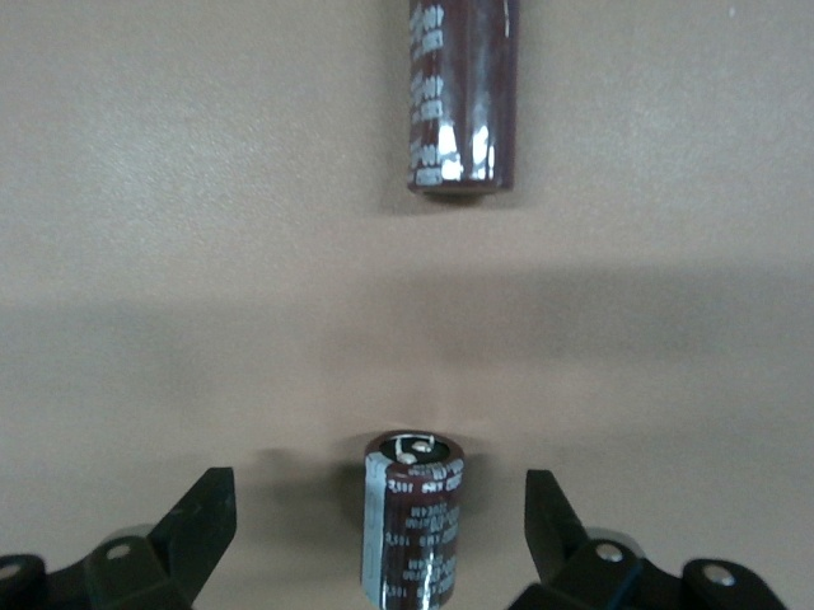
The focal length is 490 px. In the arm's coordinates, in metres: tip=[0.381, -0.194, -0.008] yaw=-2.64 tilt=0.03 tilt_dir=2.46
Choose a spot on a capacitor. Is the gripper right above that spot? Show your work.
Capacitor: pixel (413, 469)
Spot straight below the gripper: (380, 496)
Error right in the image ~ 0.012 m
Error up in the image ~ 0.021 m
Image right, in the arm's axes = (cos(yaw), sin(yaw)) = (cos(-2.64), sin(-2.64)) = (-0.877, -0.481)
Image up, in the arm's axes = (-sin(yaw), cos(yaw)) = (0.481, -0.877)
Move = error right * image right + error up * image up = 0.012 * (-0.877, -0.481) + 0.021 * (0.481, -0.877) = (0.000, -0.024) m
Goal = tip + move = (0.381, -0.194) + (0.000, -0.024) = (0.381, -0.218) m
Distance to move = sqrt(0.000**2 + (-0.024)**2) = 0.024 m
Lined up (within 0.02 m)? 0.024 >= 0.02, so no
